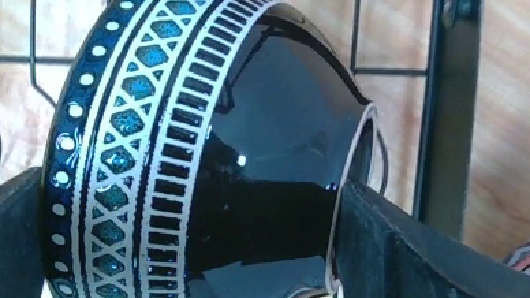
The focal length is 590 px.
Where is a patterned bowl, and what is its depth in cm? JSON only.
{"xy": [211, 137], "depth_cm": 12.1}
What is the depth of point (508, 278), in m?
0.08
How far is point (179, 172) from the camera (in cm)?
11.9
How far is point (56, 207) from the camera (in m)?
0.12
